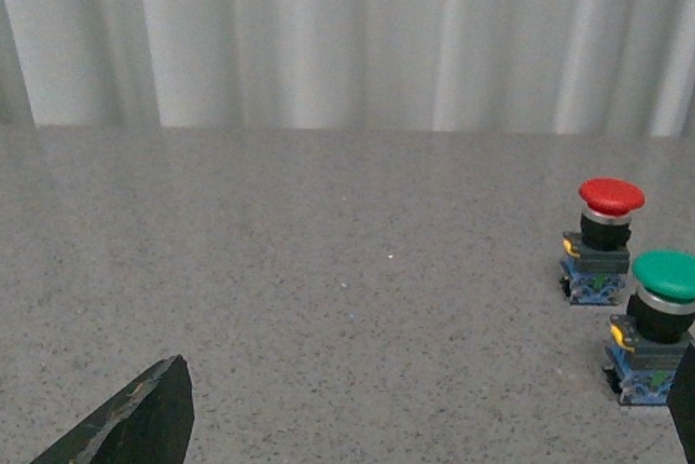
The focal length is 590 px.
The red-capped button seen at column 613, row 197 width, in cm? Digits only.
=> 3.6
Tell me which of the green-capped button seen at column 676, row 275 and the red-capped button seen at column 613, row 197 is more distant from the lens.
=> red-capped button
